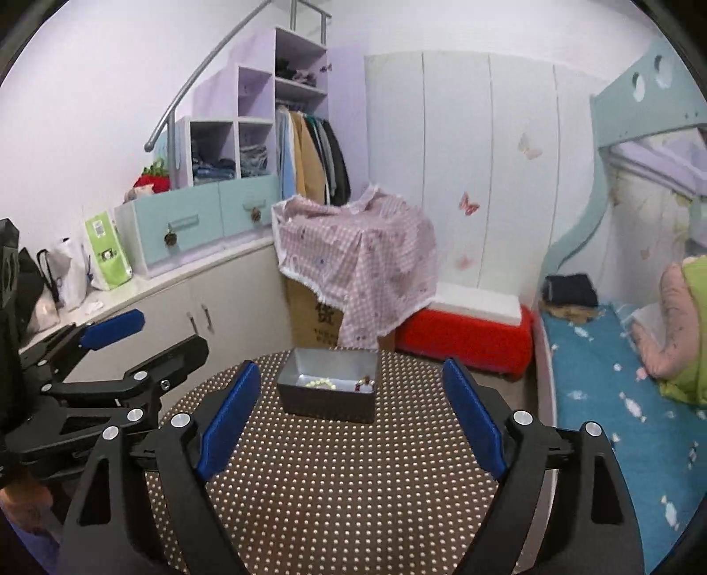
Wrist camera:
Which sits closer to the camera, the point at (284, 84) or the point at (129, 353), in this frame?
Answer: The point at (129, 353)
How far is the point at (360, 299) to the point at (284, 84)? I need it in metres.
Answer: About 1.238 meters
The point at (289, 412) and the point at (458, 230): which of them is farther from the lens?
Answer: The point at (458, 230)
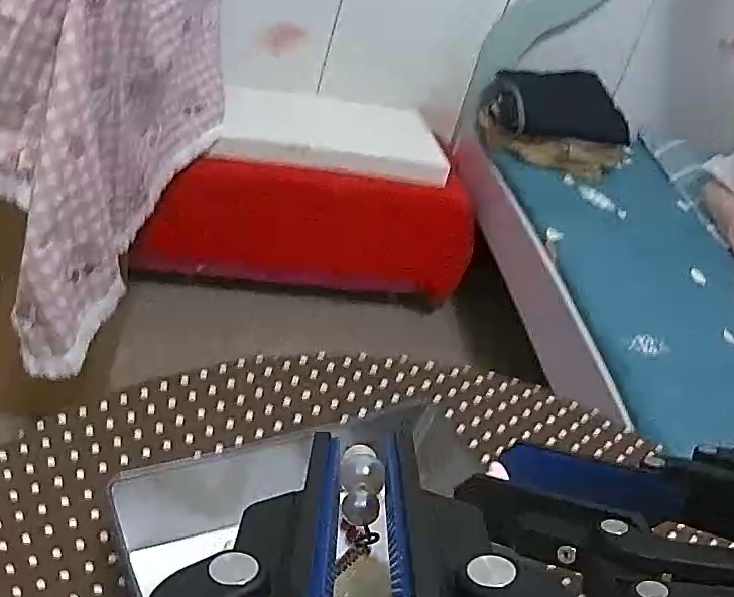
Which sits closer to the camera, the point at (726, 528) or the point at (345, 129), in this frame?
Answer: The point at (726, 528)
How far is the point at (726, 528) to the point at (175, 514)? I need it in metres.
Answer: About 0.205 meters
The point at (701, 436) and the point at (175, 514): which of them is farther from the lens?
Answer: The point at (701, 436)
